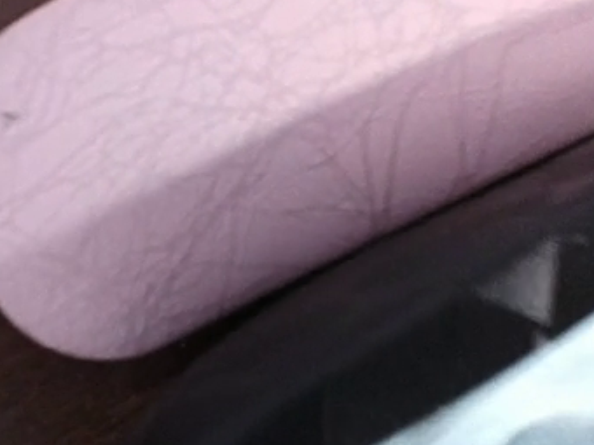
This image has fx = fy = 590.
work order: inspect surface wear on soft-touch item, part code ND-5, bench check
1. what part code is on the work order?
the part code is ND-5.
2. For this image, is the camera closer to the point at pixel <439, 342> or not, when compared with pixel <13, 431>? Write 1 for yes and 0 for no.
1
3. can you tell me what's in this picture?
it's a blurry close-up of a pink, creased leather-look object with rounded corners, next to something dark and a pale blue patch in the corner.
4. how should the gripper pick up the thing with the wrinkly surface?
gently, so the surface isn't scuffed
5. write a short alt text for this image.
close-up of a pink textured case beside a dark object.
